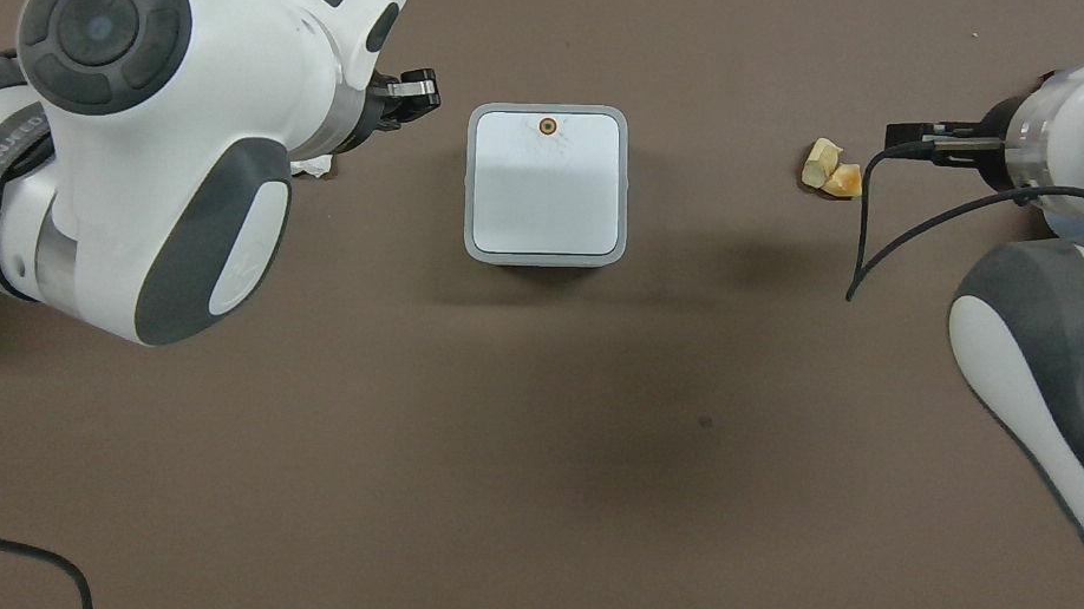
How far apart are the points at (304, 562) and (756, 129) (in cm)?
65.7
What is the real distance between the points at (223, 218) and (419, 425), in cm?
53.9
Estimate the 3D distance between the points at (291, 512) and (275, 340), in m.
0.18
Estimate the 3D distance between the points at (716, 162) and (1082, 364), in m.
0.52
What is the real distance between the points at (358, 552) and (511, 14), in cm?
59.3
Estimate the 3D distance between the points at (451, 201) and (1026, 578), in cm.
71.1
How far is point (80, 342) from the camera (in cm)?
84.6
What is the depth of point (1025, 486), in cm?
84.8
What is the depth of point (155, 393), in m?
0.84
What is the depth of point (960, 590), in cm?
82.6
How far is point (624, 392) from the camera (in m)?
0.85
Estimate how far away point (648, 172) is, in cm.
88.5
